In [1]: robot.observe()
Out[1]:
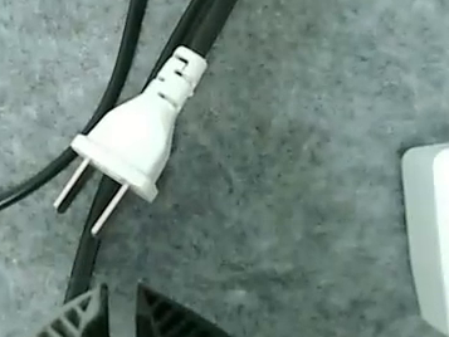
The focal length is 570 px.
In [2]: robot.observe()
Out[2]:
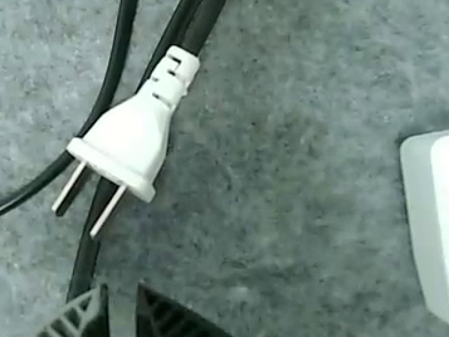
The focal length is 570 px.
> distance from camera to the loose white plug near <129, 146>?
Roughly 0.120 m
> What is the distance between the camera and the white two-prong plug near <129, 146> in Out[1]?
Roughly 0.120 m
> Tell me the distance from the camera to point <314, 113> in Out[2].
Roughly 0.141 m
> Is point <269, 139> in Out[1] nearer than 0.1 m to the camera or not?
No
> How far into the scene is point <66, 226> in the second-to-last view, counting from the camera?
Roughly 0.128 m
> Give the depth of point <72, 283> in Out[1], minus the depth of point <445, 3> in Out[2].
-0.021 m
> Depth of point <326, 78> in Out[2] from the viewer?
Roughly 0.142 m
